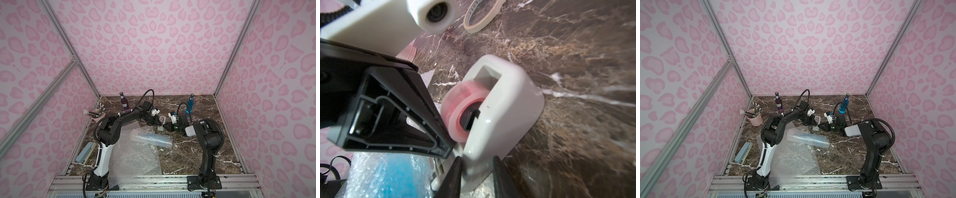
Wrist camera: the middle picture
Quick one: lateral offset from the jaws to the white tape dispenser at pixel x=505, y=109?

1.7 cm to the right.

